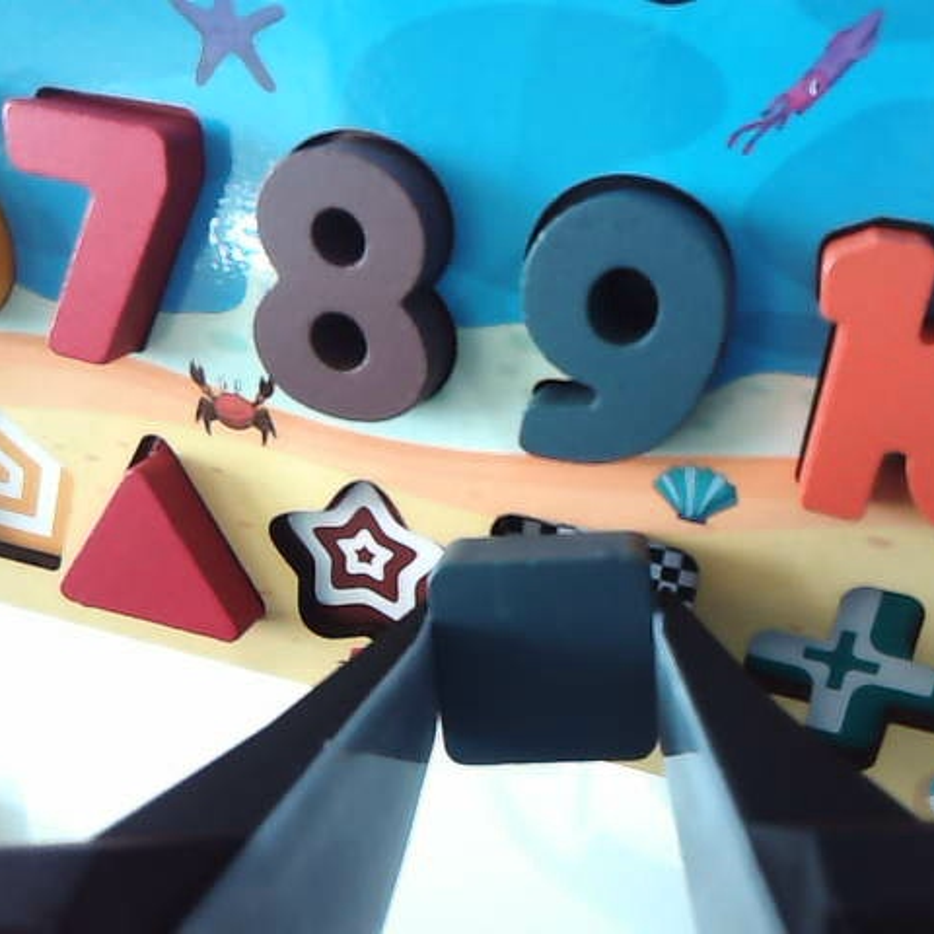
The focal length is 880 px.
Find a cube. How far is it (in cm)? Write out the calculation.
Location: (545, 646)
Opposite edges: (540, 529), (548, 761)
Span in pixels = sqrt((548 - 540)**2 + (761 - 529)**2) = 232 px
Real span ~ 3.3 cm
Depth = focal length * real span / span in pixels = 880 * 3.3 / 232 = 12.5 cm
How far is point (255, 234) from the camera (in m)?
0.13
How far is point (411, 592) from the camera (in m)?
0.16
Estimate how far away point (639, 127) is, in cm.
11.3
